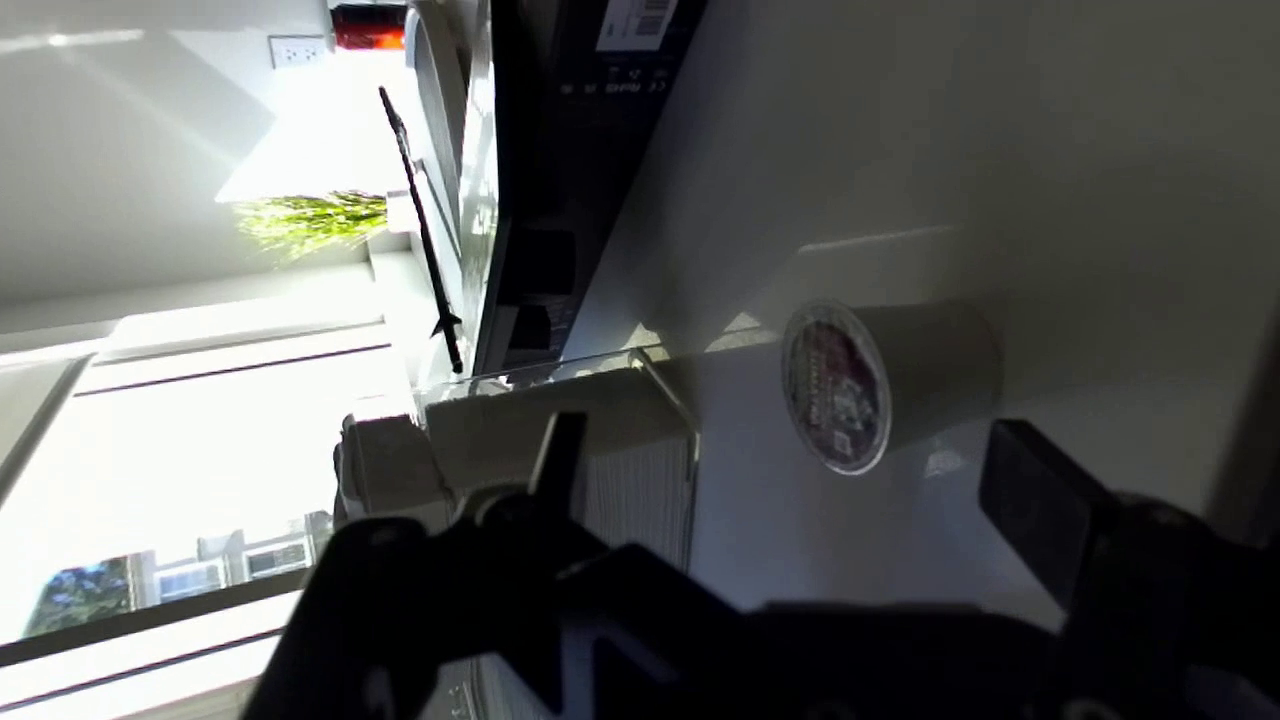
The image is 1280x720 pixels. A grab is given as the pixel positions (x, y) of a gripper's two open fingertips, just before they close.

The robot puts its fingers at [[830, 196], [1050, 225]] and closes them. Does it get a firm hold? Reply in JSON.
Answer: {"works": false, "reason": "misses"}

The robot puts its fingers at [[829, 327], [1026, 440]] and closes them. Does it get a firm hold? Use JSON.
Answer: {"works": true}

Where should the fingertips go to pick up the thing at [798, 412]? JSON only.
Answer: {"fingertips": [[882, 252], [944, 487]]}

